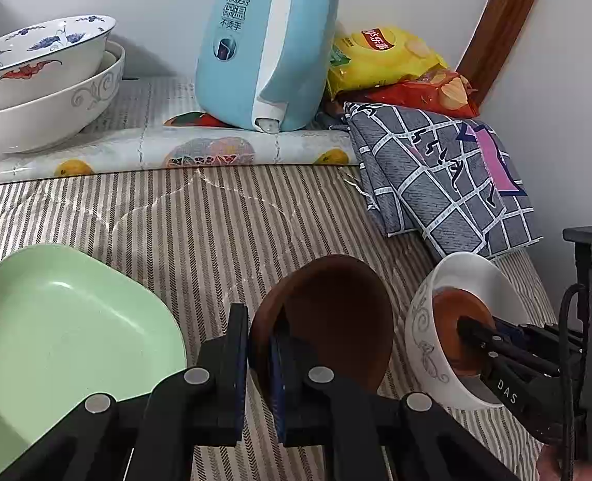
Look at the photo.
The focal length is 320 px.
Query: Now find how far the surface at [391, 130] is from the surface at [19, 220].
Result: 13.7 inches
Query: Quick one: the surface at [145, 404] or the surface at [465, 175], which is farther out from the camera?
Result: the surface at [465, 175]
Query: Which is further into the scene, the surface at [391, 130] or the surface at [486, 269]?
Result: the surface at [391, 130]
Query: Which one is deeper in the image, the surface at [225, 177] or the surface at [412, 60]?
Result: the surface at [412, 60]
Query: What is the distance between the camera and the surface at [19, 220]?
Result: 7.5 inches
Query: Measure how far the surface at [145, 404] and the surface at [465, 175] are from each other.
Result: 14.8 inches
